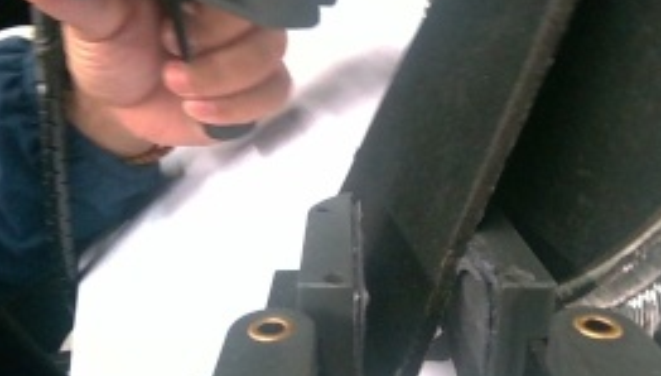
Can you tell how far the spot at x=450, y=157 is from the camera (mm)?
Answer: 85 mm.
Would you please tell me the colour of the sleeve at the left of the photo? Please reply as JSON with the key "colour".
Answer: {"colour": "blue"}
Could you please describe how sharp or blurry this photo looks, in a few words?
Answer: Rather soft and slightly blurry.
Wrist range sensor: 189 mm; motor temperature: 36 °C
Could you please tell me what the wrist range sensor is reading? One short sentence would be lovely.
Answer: The wrist range sensor reads 189 mm.
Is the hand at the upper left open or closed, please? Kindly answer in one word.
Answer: Closed
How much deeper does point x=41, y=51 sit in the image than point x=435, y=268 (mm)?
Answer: 153 mm.
